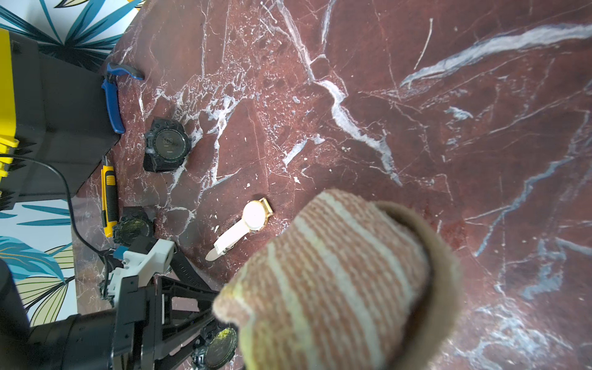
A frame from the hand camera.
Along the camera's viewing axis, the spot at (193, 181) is 300 millimetres out.
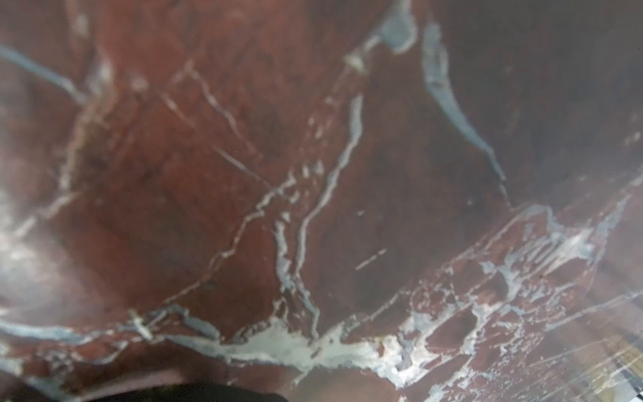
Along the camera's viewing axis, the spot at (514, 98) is 77 millimetres out.
